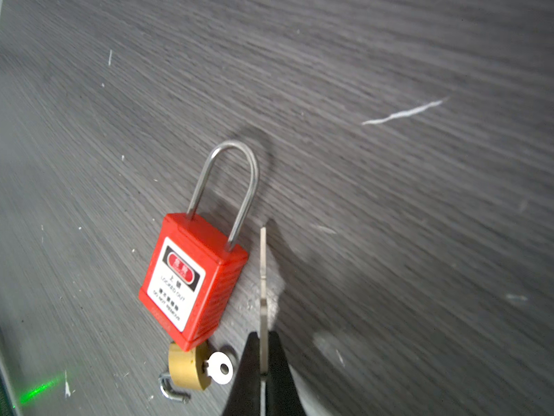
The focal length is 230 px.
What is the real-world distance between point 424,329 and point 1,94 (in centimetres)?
42.8

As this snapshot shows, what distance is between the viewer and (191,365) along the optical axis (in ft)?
0.36

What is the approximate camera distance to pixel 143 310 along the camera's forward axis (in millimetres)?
140

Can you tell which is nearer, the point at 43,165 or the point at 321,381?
the point at 321,381

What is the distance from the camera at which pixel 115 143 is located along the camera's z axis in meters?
0.15

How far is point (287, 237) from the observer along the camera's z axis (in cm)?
10.1

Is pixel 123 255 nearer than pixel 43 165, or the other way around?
pixel 123 255

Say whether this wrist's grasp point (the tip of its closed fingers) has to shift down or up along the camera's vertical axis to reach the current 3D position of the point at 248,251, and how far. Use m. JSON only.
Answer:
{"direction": "up", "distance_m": 0.032}

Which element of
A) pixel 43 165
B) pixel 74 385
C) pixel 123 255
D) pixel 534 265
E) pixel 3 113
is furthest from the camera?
pixel 3 113

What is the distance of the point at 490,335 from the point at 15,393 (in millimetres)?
409

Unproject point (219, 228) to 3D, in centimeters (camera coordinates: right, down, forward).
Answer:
(-3.0, 1.0, 11.6)

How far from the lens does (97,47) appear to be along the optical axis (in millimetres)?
163

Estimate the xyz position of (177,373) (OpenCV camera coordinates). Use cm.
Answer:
(-5.0, 7.8, 11.4)

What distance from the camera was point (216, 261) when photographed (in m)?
0.09

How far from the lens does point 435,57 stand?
0.08 metres

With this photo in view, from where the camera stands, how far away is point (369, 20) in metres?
0.09

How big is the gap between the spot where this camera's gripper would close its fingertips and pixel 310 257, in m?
0.04

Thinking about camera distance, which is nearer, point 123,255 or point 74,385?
point 123,255

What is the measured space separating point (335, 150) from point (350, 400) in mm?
89

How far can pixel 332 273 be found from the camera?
0.304ft

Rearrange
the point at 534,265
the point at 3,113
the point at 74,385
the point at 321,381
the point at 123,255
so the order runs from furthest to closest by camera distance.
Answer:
the point at 3,113
the point at 74,385
the point at 123,255
the point at 321,381
the point at 534,265

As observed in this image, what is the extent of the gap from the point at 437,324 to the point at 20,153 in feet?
1.17

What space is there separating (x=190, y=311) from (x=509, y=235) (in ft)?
0.37

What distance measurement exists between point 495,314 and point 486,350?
1.1 cm

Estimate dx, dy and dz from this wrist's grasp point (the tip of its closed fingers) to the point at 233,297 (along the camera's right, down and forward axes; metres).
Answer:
(-0.015, -0.010, 0.019)

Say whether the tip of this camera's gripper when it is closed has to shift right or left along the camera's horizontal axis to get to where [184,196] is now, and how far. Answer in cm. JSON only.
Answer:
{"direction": "left", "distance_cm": 4.5}

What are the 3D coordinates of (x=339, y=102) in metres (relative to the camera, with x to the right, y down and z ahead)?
(0.024, -0.038, 0.092)
